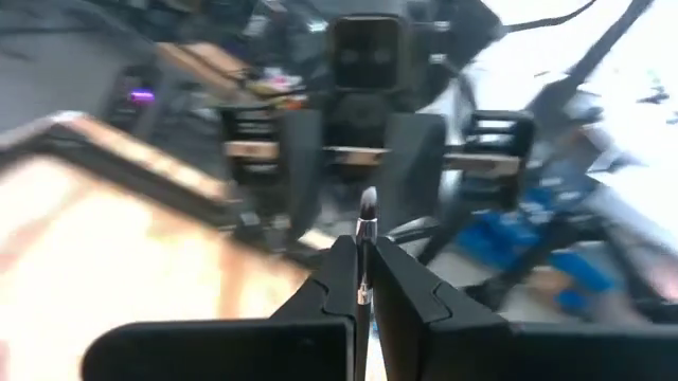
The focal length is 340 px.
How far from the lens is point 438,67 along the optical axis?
235 mm

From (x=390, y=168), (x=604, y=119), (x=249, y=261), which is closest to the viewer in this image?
(x=390, y=168)

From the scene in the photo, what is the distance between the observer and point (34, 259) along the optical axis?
381mm

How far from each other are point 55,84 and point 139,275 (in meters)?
2.654

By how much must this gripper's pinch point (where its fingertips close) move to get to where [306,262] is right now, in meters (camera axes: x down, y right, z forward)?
(0.126, -0.082, 0.610)

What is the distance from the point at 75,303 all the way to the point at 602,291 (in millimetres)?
5029

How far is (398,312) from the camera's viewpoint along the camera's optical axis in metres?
0.073

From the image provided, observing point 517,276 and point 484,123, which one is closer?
point 484,123

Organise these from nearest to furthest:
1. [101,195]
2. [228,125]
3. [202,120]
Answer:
[228,125], [101,195], [202,120]

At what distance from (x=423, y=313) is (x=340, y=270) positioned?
0.92 inches

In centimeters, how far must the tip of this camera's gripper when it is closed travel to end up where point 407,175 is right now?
7.0

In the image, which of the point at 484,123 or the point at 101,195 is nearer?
the point at 484,123

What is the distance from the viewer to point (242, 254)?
24.56 inches

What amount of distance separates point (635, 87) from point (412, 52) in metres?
3.596

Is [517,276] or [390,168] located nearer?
[390,168]

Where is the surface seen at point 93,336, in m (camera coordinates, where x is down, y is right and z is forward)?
(0.148, -0.257, 0.353)

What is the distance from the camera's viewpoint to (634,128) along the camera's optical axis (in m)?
2.974

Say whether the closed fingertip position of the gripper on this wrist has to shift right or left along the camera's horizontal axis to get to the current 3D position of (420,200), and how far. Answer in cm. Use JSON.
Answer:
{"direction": "right", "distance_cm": 3.1}

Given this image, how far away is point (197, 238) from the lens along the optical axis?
0.585 m

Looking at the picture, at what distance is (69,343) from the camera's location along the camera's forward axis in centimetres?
33.4

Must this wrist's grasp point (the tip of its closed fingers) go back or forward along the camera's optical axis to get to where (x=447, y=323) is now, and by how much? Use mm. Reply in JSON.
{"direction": "back", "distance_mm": 52}

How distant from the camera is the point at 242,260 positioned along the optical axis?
609 mm

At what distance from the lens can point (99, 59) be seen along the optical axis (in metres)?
3.088

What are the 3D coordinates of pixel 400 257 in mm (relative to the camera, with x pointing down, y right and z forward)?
(17, 16, 89)

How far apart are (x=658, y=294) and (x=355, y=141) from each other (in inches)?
184.92

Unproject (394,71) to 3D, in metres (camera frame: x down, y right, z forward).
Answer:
(-0.070, 0.031, 0.195)

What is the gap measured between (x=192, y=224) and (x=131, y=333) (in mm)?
622
